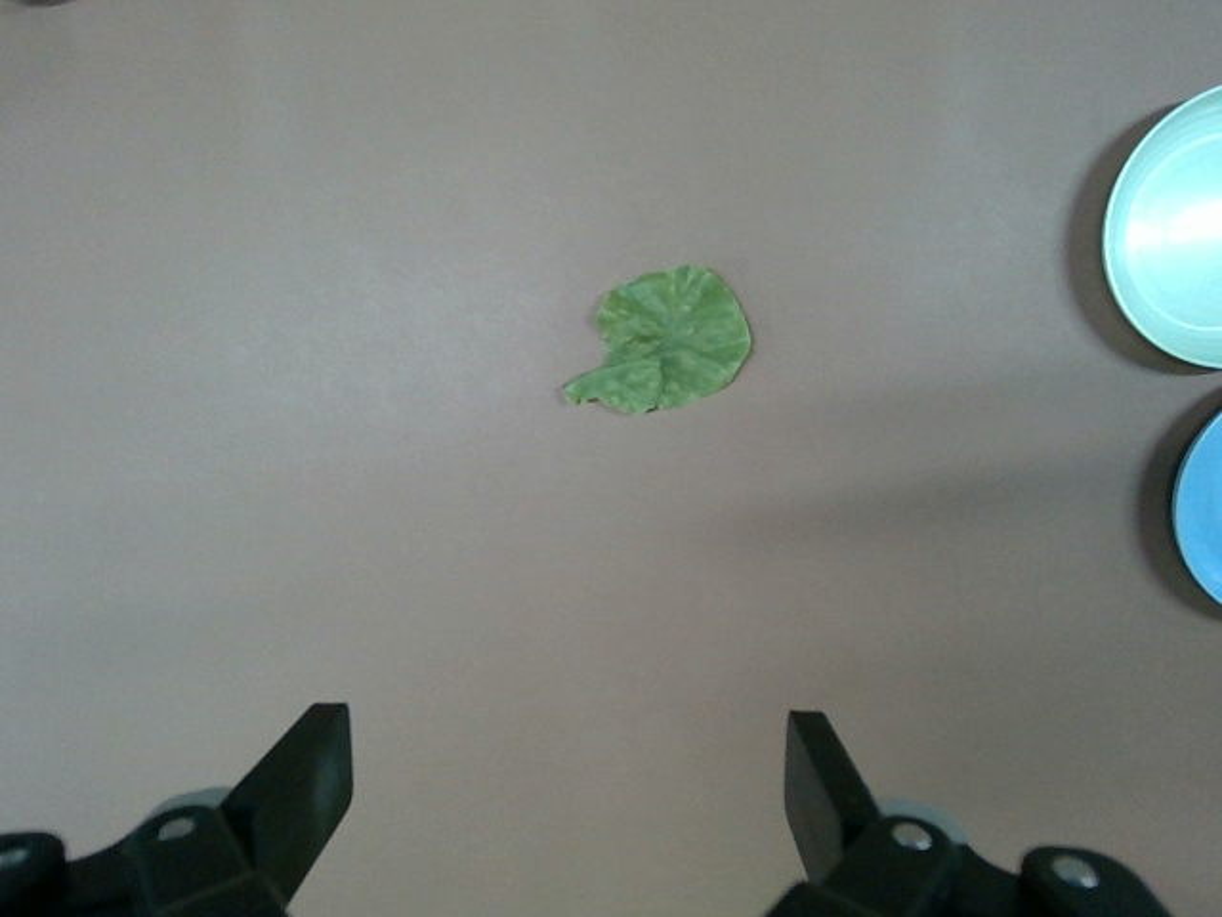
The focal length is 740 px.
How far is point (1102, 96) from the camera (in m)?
0.53
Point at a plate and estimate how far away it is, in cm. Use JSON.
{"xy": [1165, 209], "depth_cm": 53.3}
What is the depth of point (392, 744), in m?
0.62
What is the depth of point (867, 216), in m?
0.55
